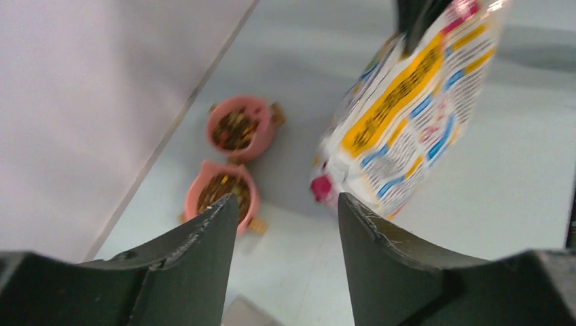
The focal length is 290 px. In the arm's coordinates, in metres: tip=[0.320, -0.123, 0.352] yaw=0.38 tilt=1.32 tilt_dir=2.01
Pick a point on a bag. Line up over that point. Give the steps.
Bag: pixel (403, 115)
Spot straight below the gripper: (344, 267)
Error right in the picture ≈ 0.088 m
Error up in the picture ≈ 0.123 m
Picture right, in the arm's axes = (cos(yaw), sin(yaw)) = (cos(0.38), sin(0.38)) = (0.929, 0.371)
Picture up, in the arm's axes = (-sin(yaw), cos(yaw)) = (-0.371, 0.929)
Move = error right · picture right + error up · picture up = 0.088 · (0.929, 0.371) + 0.123 · (-0.371, 0.929) = (0.036, 0.147) m
New position = tip + move = (0.320, -0.123) + (0.036, 0.147) = (0.356, 0.024) m
Length of the move = √(0.036² + 0.147²) = 0.151 m
Lined up to begin with (within 0.02 m)? 0.151 ≥ 0.02, so no
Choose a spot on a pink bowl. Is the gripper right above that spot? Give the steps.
Pink bowl: pixel (259, 111)
Spot straight below the gripper: (344, 267)
Error right in the picture ≈ -0.139 m
Error up in the picture ≈ 0.291 m
Picture right, in the arm's axes = (cos(yaw), sin(yaw)) = (cos(0.38), sin(0.38)) = (0.929, 0.371)
Picture up, in the arm's axes = (-sin(yaw), cos(yaw)) = (-0.371, 0.929)
Move = error right · picture right + error up · picture up = -0.139 · (0.929, 0.371) + 0.291 · (-0.371, 0.929) = (-0.237, 0.219) m
New position = tip + move = (0.320, -0.123) + (-0.237, 0.219) = (0.083, 0.096) m
Length of the move = √((-0.237)² + 0.219²) = 0.323 m
Lined up (within 0.02 m)? 0.323 ≥ 0.02, so no
